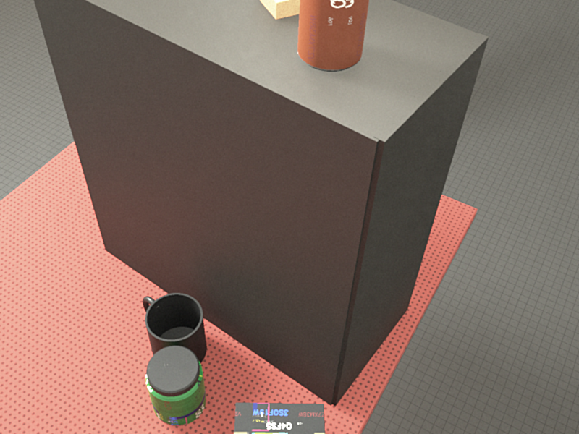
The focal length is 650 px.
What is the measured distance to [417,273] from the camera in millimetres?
1006

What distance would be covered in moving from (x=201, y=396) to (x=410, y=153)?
1.578 feet

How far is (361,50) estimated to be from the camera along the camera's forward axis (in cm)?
64.8

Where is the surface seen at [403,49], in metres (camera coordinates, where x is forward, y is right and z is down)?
(0.678, 0.120, -0.176)

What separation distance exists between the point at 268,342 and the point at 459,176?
174.3 centimetres

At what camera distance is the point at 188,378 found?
2.877ft

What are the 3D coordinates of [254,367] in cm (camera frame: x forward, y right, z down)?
(100.8, -5.5, 23.4)

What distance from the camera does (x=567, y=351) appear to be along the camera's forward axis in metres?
2.02

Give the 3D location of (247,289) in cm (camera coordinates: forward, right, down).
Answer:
(90.8, -5.9, 10.2)

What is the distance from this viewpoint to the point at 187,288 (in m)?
1.03

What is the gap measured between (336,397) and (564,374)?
1291 mm

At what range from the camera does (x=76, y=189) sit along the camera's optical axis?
4.102ft

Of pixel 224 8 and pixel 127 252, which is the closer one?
pixel 224 8

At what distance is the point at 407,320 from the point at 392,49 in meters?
0.53

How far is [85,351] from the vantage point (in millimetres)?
1017

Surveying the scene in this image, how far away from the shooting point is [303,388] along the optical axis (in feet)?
3.23

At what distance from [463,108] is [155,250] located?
52.2cm

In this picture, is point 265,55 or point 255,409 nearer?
point 265,55

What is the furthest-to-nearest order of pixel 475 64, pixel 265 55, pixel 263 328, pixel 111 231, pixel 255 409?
pixel 111 231 > pixel 263 328 > pixel 255 409 > pixel 475 64 > pixel 265 55

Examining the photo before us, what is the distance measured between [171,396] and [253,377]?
16.3cm

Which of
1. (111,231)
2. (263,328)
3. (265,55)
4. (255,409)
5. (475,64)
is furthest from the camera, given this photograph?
(111,231)

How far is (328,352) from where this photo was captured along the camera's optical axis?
2.860 ft
